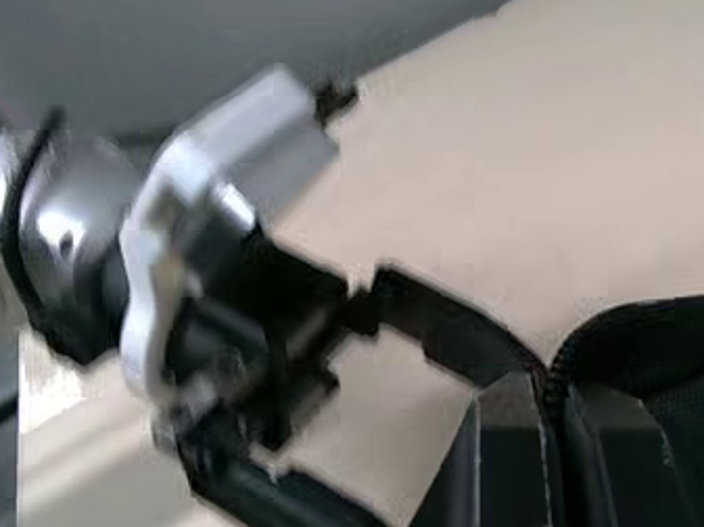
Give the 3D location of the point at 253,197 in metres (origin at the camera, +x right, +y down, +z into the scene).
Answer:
(-0.022, -0.015, 0.195)

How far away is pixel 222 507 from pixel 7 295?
9.8cm

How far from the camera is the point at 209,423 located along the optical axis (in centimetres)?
24.8

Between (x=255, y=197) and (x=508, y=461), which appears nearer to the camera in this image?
(x=508, y=461)

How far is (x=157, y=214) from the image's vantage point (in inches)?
8.30

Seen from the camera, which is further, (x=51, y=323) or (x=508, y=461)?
(x=51, y=323)

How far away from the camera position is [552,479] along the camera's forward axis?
0.224 feet

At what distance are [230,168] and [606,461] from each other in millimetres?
136

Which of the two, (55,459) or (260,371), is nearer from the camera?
(260,371)

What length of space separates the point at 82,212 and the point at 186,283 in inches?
2.17

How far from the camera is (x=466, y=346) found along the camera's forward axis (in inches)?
10.29

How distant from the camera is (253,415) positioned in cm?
25.5

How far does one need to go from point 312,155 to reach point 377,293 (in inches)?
3.15

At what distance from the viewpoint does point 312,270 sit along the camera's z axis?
260mm

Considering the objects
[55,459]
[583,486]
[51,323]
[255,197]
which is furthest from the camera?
[55,459]

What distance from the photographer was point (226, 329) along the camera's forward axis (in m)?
0.23

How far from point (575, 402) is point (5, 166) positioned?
0.772 ft

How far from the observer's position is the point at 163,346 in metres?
0.24

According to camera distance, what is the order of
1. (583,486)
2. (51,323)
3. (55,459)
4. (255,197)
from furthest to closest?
(55,459), (51,323), (255,197), (583,486)

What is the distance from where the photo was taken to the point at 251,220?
0.647 ft

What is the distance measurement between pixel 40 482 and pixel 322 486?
21.3cm

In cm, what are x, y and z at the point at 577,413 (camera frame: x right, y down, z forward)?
(2.2, 1.5, 7.9)

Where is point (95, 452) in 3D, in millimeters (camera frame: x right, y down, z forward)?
(-120, 89, 401)
